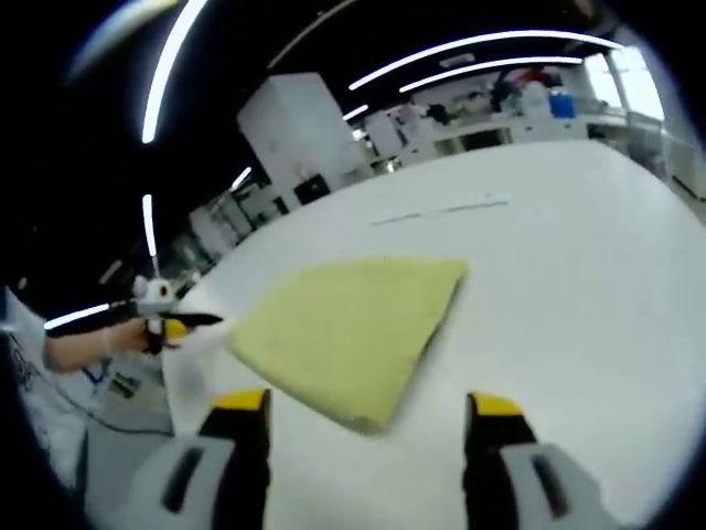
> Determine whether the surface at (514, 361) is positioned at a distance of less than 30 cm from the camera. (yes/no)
yes
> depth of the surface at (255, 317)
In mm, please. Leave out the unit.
385
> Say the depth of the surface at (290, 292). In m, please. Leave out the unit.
0.398
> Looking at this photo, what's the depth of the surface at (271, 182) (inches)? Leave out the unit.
116.5
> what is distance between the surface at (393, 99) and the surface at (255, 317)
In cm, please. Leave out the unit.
638.8
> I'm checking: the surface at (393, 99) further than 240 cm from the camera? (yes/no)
yes
